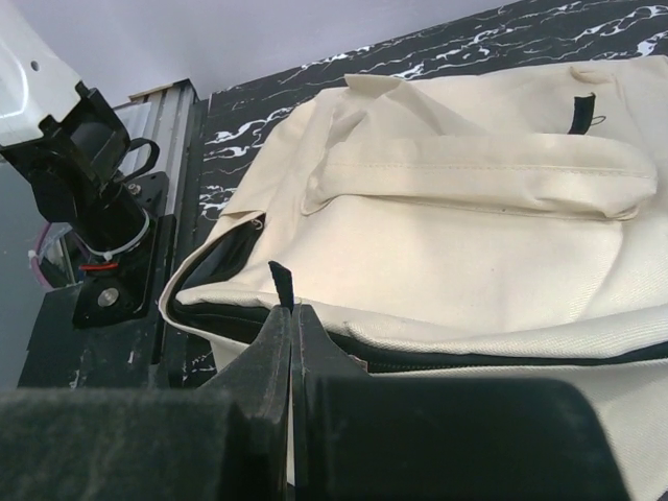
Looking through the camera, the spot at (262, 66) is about 25 in away.
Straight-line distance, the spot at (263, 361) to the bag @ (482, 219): 9 in.
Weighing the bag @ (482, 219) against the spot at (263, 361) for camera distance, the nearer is the spot at (263, 361).
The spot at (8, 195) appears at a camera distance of 22 in.
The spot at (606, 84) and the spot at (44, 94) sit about 16 in from each other.
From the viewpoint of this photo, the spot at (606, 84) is 14 in away.
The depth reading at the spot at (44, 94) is 12 in.
